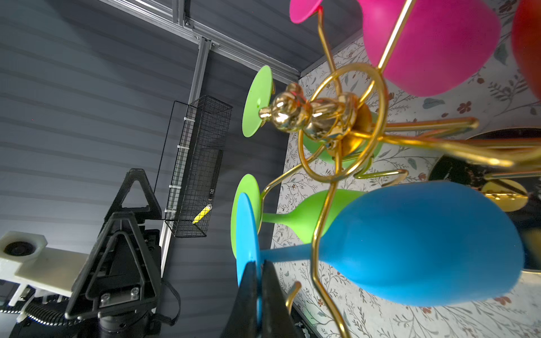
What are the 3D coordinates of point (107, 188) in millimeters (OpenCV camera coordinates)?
(-457, 65, 568)

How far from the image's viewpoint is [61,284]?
18.0 cm

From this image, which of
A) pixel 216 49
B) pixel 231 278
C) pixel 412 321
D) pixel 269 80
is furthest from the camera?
pixel 231 278

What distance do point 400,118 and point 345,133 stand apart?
1.151ft

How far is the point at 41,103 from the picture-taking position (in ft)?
1.664

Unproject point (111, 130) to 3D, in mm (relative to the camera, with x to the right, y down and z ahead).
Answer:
(-448, -97, 570)

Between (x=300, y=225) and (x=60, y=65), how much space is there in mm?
747

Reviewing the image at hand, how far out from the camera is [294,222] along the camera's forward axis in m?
0.199

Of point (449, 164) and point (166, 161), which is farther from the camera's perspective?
point (166, 161)

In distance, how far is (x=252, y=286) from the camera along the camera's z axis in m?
0.075

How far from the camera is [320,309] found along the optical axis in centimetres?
45.6

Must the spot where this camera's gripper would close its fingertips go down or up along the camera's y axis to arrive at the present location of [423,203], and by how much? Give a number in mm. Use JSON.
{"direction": "up", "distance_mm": 27}

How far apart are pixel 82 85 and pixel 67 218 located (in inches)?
14.11

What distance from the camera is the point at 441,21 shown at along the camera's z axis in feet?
0.486

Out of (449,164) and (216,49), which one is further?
(216,49)

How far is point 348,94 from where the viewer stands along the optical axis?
0.105m

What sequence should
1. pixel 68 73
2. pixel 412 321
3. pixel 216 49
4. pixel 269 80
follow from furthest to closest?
pixel 216 49 → pixel 68 73 → pixel 412 321 → pixel 269 80

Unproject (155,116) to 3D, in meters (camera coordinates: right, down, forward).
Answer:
(-0.340, -0.147, 0.617)

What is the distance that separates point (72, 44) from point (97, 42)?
0.197 feet

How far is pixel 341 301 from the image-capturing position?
16.19 inches

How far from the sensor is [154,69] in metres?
0.614

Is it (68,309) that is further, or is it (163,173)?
(163,173)

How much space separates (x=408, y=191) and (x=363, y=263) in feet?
0.185

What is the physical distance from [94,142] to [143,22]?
15.10 inches

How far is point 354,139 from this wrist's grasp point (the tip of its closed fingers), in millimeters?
84

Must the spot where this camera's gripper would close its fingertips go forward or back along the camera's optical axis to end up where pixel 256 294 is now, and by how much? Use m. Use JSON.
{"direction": "back", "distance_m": 0.023}

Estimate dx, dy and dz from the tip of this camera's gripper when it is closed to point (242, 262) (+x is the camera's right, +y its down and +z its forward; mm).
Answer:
(-11, 10, 31)
